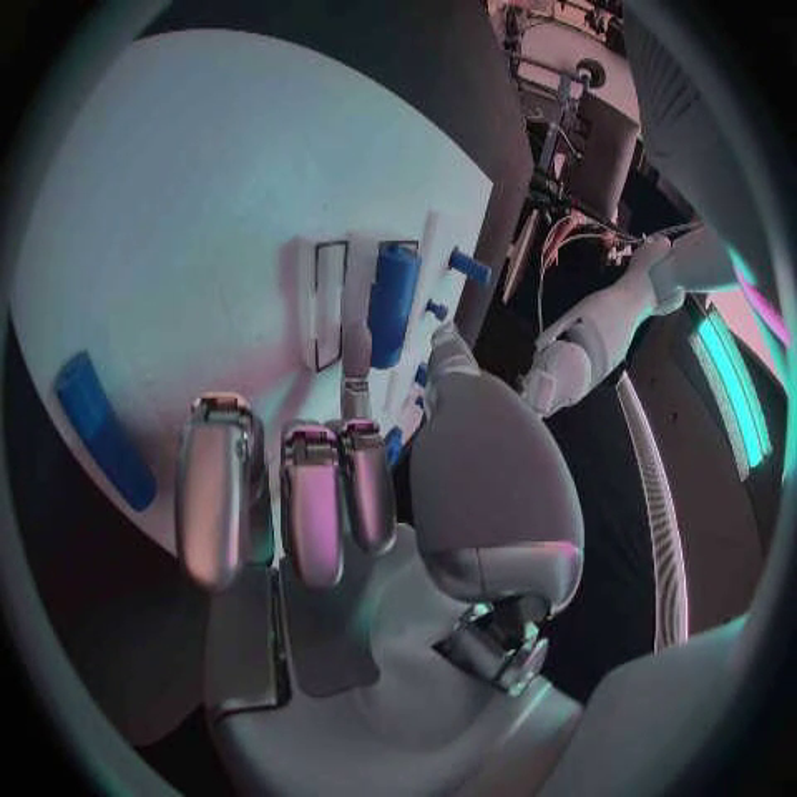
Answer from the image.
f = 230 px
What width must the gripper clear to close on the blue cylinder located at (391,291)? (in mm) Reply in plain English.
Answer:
The span of the blue cylinder located at (391,291) from edge to edge is 23 mm.
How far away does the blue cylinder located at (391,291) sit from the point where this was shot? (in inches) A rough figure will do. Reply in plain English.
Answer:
From where the picture was taken, the blue cylinder located at (391,291) is about 5 in away.
